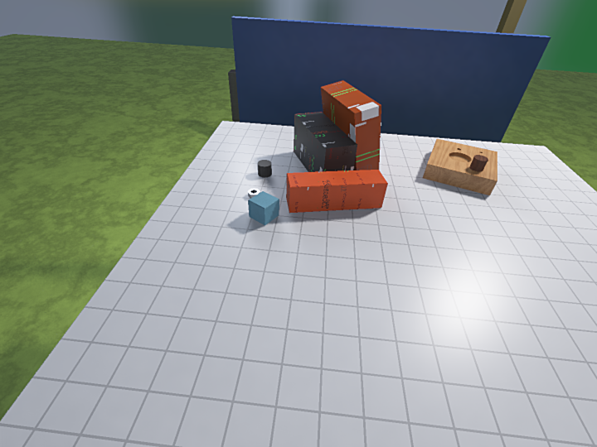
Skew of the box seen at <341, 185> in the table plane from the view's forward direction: 80°
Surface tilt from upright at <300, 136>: 0°
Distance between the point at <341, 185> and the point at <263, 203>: 111 mm
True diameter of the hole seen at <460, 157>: 38 mm
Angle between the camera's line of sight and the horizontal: 40°
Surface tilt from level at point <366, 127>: 90°
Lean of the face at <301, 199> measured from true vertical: 0°
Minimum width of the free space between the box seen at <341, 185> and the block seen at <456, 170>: 110 mm
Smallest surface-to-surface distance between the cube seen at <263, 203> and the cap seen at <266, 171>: 83 mm
